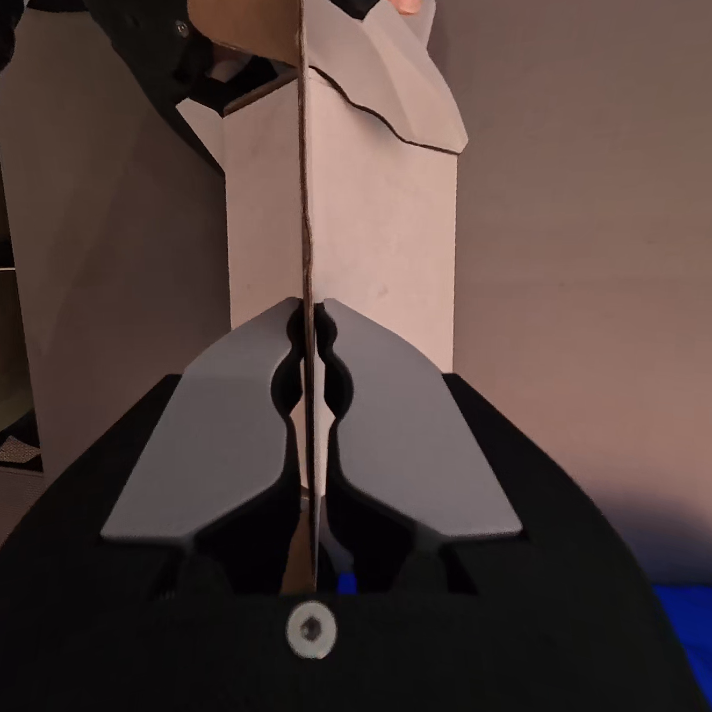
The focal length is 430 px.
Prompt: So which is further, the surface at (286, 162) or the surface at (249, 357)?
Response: the surface at (286, 162)

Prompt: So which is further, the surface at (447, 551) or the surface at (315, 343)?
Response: the surface at (315, 343)

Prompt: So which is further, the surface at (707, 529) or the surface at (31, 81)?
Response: the surface at (707, 529)

